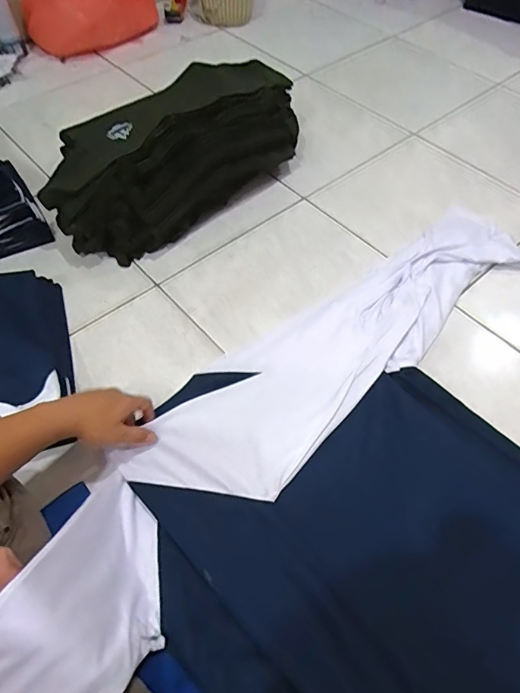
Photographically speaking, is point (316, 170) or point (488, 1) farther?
point (488, 1)

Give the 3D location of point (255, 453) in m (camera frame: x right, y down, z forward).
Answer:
(-0.007, 0.158, 0.668)

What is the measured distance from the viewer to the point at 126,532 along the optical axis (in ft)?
1.955

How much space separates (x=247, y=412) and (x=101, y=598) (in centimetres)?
31.3

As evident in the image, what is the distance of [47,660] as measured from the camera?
39.9cm

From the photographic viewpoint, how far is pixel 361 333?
0.791 meters

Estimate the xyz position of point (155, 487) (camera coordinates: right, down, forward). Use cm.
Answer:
(-14.8, 20.1, 63.9)

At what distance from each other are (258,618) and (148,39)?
1.853 metres

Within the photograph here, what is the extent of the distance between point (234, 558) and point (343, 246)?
641mm

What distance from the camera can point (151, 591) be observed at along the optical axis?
555 millimetres

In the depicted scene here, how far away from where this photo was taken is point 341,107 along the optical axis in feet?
4.250

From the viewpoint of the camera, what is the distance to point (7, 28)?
1611mm

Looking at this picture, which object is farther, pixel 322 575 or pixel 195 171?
pixel 195 171

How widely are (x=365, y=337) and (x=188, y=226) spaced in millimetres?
453

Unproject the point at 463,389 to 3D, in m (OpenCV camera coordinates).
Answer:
(0.350, 0.074, 0.773)

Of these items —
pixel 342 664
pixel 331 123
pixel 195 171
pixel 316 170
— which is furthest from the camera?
pixel 331 123

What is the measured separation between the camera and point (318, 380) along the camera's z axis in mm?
732

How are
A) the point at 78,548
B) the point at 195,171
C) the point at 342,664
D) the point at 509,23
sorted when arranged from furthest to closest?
the point at 509,23 > the point at 195,171 > the point at 342,664 > the point at 78,548

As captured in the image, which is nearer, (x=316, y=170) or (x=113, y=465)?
(x=113, y=465)

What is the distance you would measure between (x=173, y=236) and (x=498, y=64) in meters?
1.333

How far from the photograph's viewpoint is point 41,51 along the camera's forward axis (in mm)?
1542

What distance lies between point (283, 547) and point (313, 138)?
3.355 ft

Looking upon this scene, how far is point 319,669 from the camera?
0.559m
